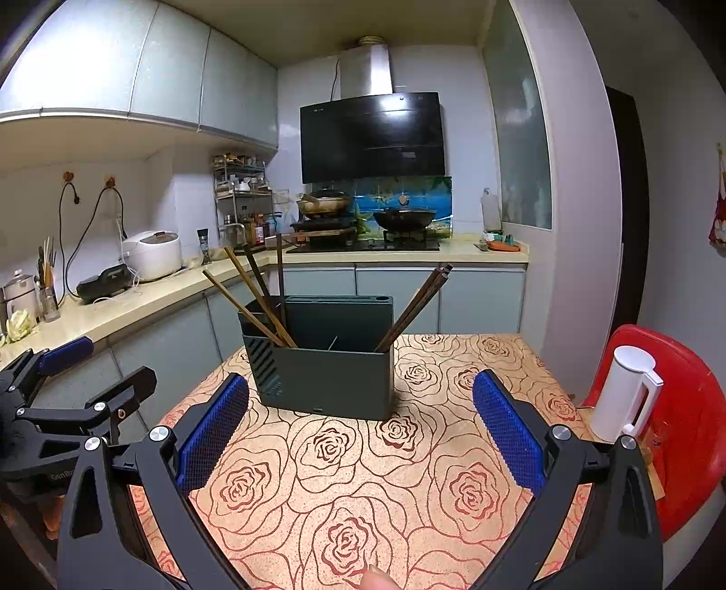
depth of the dark grey utensil holder seen at x=325, y=359 - 35 centimetres
farther object (the rose-patterned table seen at x=345, y=490 | pixel x=471, y=337) - Pixel x=471, y=337
far object pixel x=340, y=354 vs pixel x=475, y=292 - Pixel x=475, y=292
pixel x=419, y=257 observed depth - 114 centimetres
pixel x=423, y=196 range from camera - 156 centimetres
Distance (the rose-patterned table seen at x=345, y=490, the dark grey utensil holder seen at x=325, y=359) - 17 centimetres
pixel x=226, y=308 observed depth - 102 centimetres
